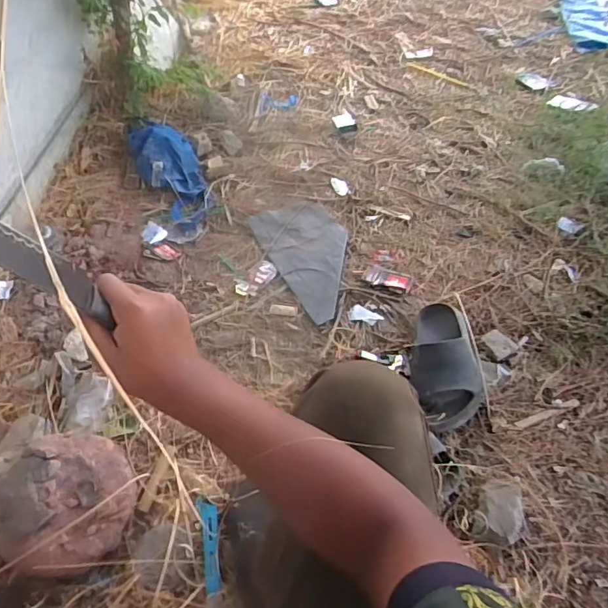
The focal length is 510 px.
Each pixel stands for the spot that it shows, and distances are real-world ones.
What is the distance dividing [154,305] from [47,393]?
2.331 ft

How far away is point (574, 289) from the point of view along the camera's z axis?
107.1 centimetres

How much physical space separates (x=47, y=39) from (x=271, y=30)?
36.53 inches

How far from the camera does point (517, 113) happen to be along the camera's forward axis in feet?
4.91

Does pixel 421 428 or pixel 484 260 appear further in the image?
pixel 484 260

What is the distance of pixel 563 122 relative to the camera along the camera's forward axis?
4.661 feet

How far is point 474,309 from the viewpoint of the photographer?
1.08m

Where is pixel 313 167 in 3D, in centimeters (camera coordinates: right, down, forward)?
(2.3, -38.8, 144.0)

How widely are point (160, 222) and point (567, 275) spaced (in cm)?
97.0

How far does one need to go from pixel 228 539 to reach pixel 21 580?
31.8 centimetres

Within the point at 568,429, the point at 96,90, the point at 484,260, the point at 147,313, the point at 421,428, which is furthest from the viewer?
the point at 96,90

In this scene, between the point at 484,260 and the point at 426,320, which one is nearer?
the point at 426,320

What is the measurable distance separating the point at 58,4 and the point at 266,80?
2.228 feet

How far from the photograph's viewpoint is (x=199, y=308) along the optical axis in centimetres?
114.8

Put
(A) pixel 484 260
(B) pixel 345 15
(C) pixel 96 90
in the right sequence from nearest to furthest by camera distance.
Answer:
(A) pixel 484 260 → (C) pixel 96 90 → (B) pixel 345 15

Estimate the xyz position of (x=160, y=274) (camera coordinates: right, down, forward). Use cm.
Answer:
(-34.9, -7.1, 120.8)

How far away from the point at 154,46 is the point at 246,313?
1.23 metres

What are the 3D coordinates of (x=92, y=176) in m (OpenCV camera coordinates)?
(-0.609, -0.367, 1.415)

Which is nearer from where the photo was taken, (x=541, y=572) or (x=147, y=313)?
(x=147, y=313)

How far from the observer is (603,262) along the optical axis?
1.08 metres

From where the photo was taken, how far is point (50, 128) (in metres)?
1.35

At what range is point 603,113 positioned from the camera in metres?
1.43

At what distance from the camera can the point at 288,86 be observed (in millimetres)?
1729
